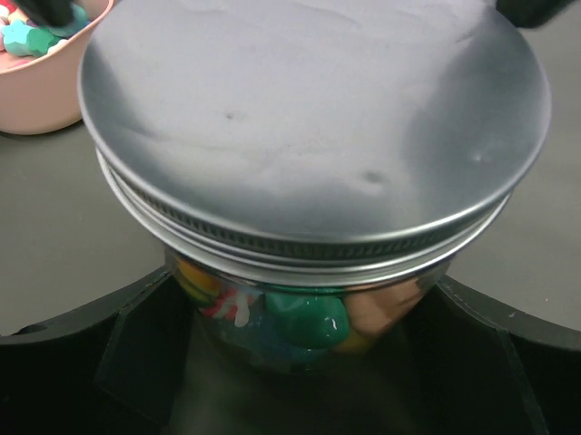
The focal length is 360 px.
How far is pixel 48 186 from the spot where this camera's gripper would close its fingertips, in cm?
11.2

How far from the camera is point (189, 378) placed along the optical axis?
0.114 metres

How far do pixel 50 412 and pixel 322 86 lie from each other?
0.251ft

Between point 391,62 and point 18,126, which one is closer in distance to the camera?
point 391,62

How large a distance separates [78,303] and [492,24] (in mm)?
147

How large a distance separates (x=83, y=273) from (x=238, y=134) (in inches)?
4.15

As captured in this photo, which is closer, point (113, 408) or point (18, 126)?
point (113, 408)

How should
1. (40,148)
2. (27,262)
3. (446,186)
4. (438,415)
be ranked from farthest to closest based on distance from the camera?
(40,148)
(27,262)
(438,415)
(446,186)

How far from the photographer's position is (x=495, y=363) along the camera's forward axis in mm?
72

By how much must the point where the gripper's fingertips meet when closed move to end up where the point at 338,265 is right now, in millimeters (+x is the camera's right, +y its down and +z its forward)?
(6, -11, -91)

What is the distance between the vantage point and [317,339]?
3.28 inches

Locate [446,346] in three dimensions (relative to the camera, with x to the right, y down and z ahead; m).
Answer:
(0.041, 0.035, 0.097)

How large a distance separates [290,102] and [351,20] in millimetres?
26

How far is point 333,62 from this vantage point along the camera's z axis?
0.217 feet

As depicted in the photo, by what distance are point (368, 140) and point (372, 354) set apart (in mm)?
89

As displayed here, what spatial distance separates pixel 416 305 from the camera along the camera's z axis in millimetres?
119

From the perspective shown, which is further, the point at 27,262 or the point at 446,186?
the point at 27,262

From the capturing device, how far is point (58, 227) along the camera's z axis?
0.140 m

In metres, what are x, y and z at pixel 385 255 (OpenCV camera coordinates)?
(0.014, 0.006, 0.057)

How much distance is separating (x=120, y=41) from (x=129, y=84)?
0.012m

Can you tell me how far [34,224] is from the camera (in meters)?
0.141

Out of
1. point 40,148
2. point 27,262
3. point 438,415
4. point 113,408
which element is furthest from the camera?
point 40,148

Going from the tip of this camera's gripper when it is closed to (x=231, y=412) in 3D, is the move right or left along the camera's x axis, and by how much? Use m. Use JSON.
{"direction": "left", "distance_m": 0.021}

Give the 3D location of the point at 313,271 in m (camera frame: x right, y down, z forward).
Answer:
(0.003, 0.009, 0.060)

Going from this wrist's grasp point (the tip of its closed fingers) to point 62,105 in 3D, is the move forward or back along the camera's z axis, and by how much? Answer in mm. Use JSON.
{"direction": "forward", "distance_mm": 22}

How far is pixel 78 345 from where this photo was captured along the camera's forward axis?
0.067m

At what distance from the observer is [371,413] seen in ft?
0.364
